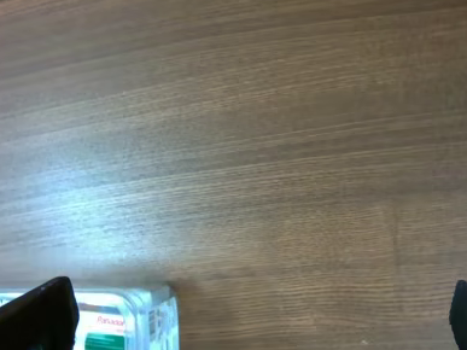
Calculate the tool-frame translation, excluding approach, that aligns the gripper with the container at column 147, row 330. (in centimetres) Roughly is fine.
10 to the left, 17 down
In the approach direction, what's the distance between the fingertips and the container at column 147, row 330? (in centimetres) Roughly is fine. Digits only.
14
